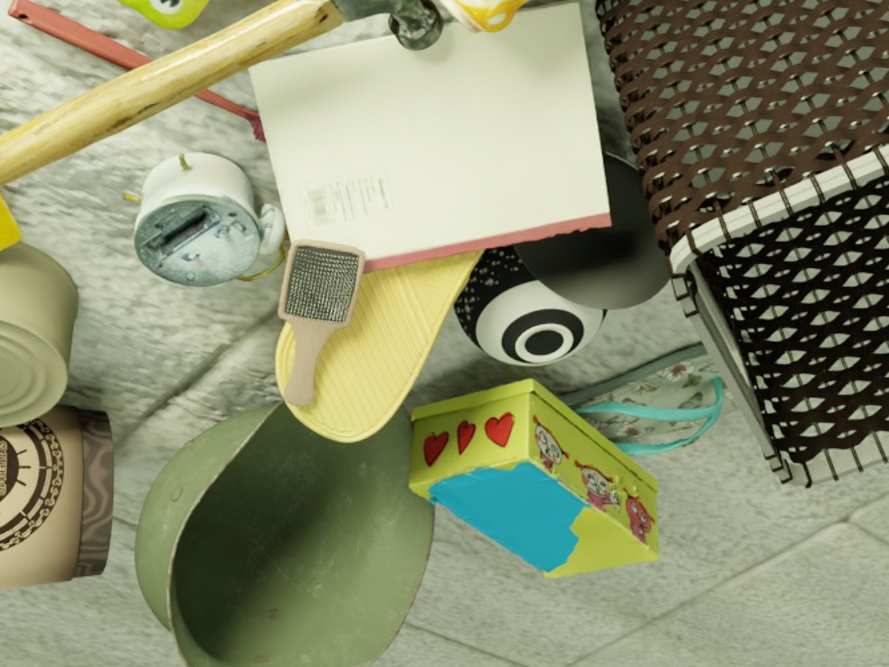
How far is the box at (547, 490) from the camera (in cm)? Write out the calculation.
Edges: (419, 407), (657, 557)
Physical size across the view ~ 23.6 cm
Size in pixels = sqrt((657 - 419)**2 + (557 - 407)**2) = 281 px
Focal length ~ 1220 px
Distance from the camera = focal length * physical size / size in pixels = 1220 * 23.6 / 281 = 102.5 cm
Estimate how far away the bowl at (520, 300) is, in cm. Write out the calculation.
Edges: (473, 268), (585, 344)
Physical size across the view ~ 10.1 cm
Size in pixels = sqrt((585 - 473)**2 + (344 - 268)**2) = 135 px
Distance from the camera = focal length * physical size / size in pixels = 1220 * 10.1 / 135 = 91.3 cm
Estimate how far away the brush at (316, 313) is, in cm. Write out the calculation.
Edges: (329, 244), (296, 407)
Physical size across the view ~ 11.1 cm
Size in pixels = sqrt((329 - 296)**2 + (407 - 244)**2) = 166 px
Distance from the camera = focal length * physical size / size in pixels = 1220 * 11.1 / 166 = 81.6 cm
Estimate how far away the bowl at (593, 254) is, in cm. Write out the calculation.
Edges: (534, 277), (638, 172)
Physical size across the view ~ 10.2 cm
Size in pixels = sqrt((638 - 534)**2 + (277 - 172)**2) = 148 px
Distance from the camera = focal length * physical size / size in pixels = 1220 * 10.2 / 148 = 84.1 cm
